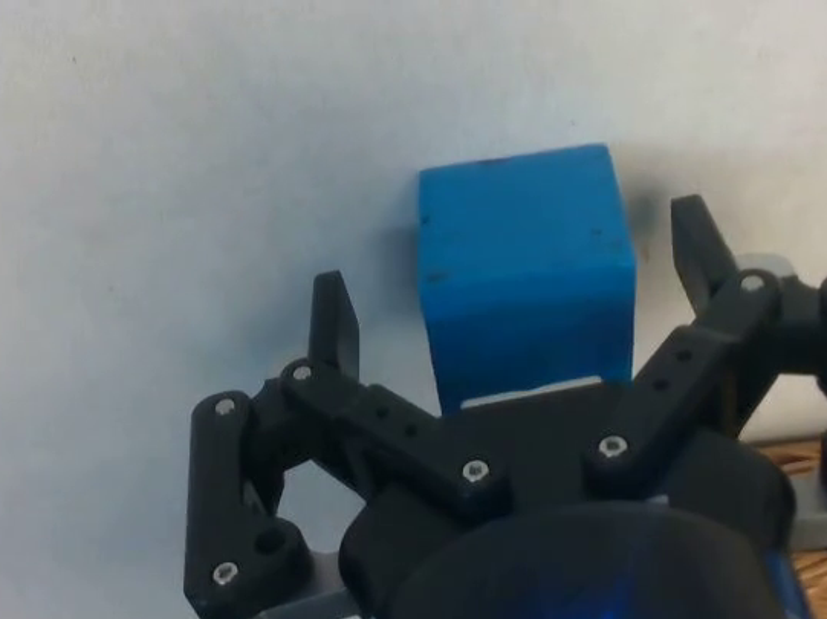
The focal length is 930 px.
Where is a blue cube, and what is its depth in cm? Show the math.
Pixel: (526, 251)
Endpoints: (421, 294), (633, 254)
Span in the image = √((633 − 421)² + (294 − 254)²) = 216 px
Actual span ≈ 4.9 cm
Depth = focal length × actual span ÷ span in the image = 930 × 4.9 ÷ 216 = 21.1 cm
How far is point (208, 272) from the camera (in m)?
0.276
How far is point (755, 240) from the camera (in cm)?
26.4
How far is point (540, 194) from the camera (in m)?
0.232
